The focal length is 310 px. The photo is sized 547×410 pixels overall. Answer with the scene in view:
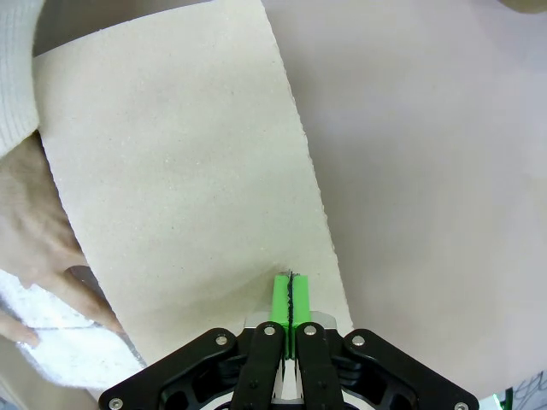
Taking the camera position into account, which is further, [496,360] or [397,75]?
[496,360]

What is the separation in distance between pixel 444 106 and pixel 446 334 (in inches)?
8.05

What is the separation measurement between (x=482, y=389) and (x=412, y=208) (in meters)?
0.28

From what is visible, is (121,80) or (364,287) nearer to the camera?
(121,80)

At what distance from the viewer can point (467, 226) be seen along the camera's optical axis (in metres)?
0.21

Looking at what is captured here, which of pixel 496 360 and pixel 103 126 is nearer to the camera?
pixel 103 126

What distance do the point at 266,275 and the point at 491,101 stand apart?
20.6cm

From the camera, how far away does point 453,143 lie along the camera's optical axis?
0.20 meters

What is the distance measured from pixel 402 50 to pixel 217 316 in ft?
0.68

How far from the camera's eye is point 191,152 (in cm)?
13.4

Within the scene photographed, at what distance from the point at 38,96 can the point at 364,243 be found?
0.754 feet

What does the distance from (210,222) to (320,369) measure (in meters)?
0.09

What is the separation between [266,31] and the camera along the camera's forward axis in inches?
4.79

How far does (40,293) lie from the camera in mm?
181

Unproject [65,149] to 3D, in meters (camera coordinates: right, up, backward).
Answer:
(-0.102, 0.030, -0.126)

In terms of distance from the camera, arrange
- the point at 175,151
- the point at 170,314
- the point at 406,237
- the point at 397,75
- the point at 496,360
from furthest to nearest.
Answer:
the point at 496,360 > the point at 406,237 > the point at 397,75 > the point at 170,314 > the point at 175,151

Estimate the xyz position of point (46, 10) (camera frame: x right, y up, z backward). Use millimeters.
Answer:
(-207, 183, -180)

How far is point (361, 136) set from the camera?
0.20m

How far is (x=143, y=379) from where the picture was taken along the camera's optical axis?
7.9 centimetres

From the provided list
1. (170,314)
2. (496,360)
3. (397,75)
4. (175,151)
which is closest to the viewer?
(175,151)

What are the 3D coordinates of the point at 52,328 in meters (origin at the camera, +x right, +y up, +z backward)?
(-0.181, -0.096, -0.194)

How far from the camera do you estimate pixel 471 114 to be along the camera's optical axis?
0.617 feet

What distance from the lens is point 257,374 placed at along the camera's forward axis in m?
0.08
